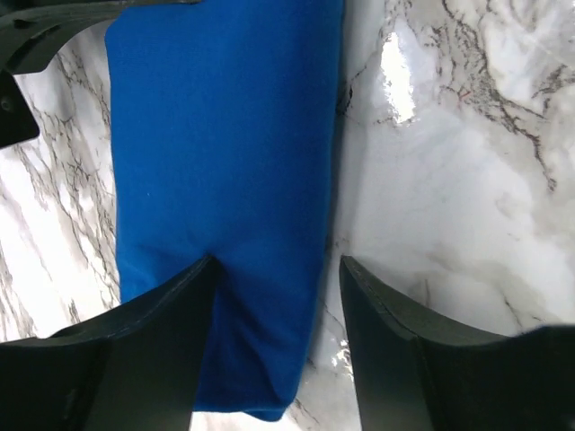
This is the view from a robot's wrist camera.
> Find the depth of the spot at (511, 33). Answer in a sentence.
The distance from the camera to the spot at (511, 33) is 11.2 cm.
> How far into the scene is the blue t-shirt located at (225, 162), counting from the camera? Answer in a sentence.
The camera is separated from the blue t-shirt located at (225, 162) by 12.9 cm.
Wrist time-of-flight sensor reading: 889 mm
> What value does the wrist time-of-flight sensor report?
889 mm
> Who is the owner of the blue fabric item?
The photo does not show who owns the blue fabric item.
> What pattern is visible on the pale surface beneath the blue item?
The pale surface has a marble-like pattern of irregular grey veins.
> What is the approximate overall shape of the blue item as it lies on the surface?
The blue item is roughly an elongated rectangle.
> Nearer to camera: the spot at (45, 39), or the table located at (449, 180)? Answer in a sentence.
Comparing how far the spot at (45, 39) and the table located at (449, 180) are from the camera, the nearer is the table located at (449, 180).
